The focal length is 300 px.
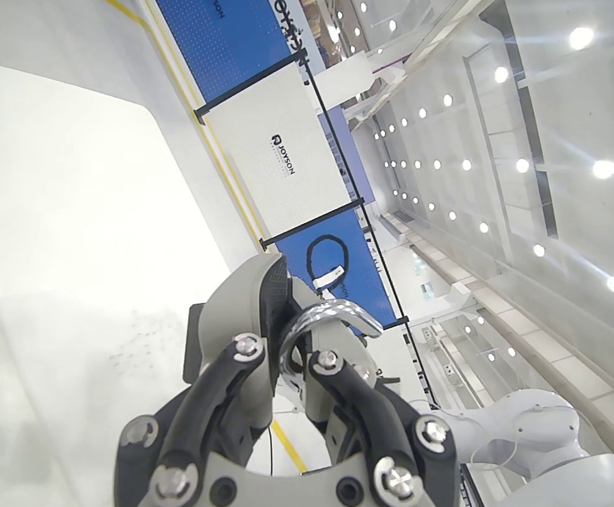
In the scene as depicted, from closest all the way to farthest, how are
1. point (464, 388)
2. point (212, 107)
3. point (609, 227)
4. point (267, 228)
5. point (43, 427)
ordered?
point (43, 427), point (212, 107), point (267, 228), point (609, 227), point (464, 388)

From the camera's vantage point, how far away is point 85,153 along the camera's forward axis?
39.3cm

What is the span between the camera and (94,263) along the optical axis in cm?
33.7

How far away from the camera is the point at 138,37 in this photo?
236.9 centimetres

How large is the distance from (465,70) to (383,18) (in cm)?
279.9

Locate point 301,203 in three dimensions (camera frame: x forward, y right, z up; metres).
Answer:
(3.235, -0.064, 0.518)

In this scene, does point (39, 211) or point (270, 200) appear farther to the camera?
point (270, 200)

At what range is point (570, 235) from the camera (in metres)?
5.67

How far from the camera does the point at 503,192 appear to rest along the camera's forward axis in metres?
6.76

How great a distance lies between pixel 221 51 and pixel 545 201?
20.922ft

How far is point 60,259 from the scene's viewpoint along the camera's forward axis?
11.70 inches

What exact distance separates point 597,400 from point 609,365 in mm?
804

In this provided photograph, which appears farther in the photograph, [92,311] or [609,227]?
[609,227]

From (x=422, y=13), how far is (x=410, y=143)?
2968 millimetres

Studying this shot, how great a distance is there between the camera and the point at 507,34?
5.59 meters

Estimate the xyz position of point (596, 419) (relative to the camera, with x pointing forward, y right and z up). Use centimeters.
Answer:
(494.0, 521.7, -294.0)

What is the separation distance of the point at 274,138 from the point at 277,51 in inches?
28.49

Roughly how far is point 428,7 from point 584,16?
3334 millimetres

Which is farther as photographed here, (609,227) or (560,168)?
(560,168)

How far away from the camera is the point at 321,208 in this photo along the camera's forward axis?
10.615 ft

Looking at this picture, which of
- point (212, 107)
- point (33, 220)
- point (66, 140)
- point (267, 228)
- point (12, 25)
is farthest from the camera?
point (267, 228)

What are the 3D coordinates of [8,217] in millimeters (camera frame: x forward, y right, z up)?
(262, -281, 35)

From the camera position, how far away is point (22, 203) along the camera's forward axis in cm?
28.1
